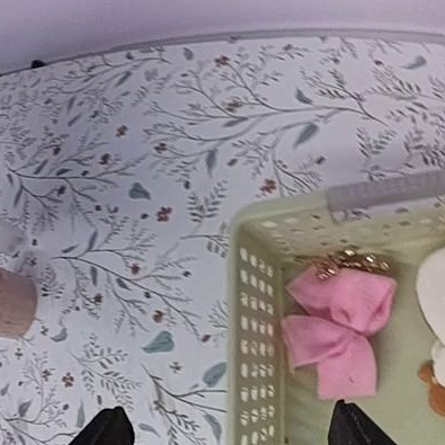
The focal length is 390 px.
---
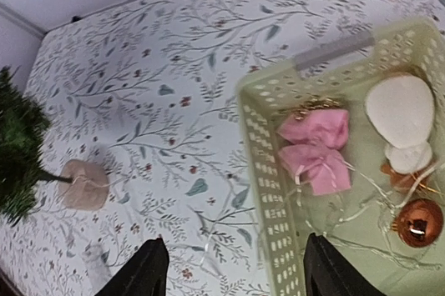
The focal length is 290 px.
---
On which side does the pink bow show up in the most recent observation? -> right
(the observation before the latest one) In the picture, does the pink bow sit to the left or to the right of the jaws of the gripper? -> right
